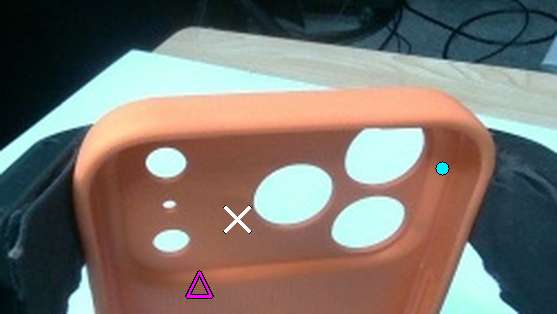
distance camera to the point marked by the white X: 9.1 centimetres
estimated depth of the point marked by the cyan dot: 9.2 centimetres
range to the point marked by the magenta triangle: 9.6 centimetres
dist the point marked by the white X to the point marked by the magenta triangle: 1.6 centimetres
